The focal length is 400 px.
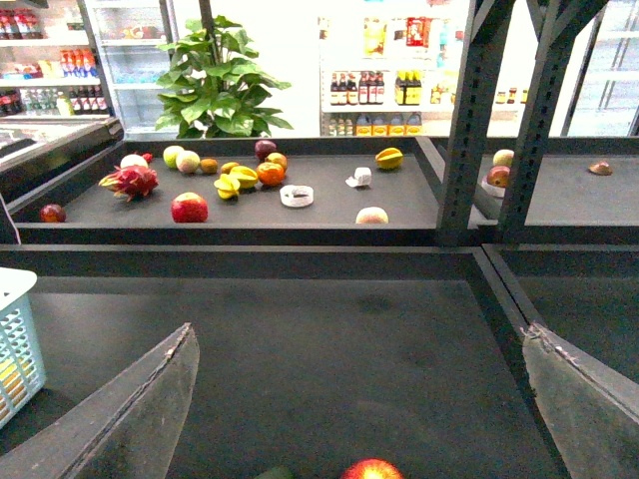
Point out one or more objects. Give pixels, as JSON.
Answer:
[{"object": "red apple", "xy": [371, 469]}]

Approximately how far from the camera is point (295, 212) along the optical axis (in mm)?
1215

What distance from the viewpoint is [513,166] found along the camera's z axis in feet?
2.756

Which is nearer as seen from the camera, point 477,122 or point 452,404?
point 452,404

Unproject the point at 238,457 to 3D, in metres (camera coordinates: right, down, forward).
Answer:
(-0.113, 0.293, 0.541)

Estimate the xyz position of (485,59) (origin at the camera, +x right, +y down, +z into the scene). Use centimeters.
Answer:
(28.6, -32.0, 68.1)

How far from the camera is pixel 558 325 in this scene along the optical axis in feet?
2.471

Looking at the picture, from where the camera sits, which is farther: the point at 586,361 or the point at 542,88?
the point at 542,88

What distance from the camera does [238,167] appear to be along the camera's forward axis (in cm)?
140.0

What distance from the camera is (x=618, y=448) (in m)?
0.072

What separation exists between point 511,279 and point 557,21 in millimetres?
459

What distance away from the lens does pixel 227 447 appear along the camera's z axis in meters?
0.552

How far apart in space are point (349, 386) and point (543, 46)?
68.8cm

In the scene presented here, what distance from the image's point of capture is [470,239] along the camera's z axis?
94.5cm

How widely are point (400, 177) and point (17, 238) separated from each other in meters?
1.170

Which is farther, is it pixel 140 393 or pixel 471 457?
pixel 471 457

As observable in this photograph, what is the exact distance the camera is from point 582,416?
8.0 centimetres

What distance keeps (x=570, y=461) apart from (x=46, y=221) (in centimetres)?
134.8
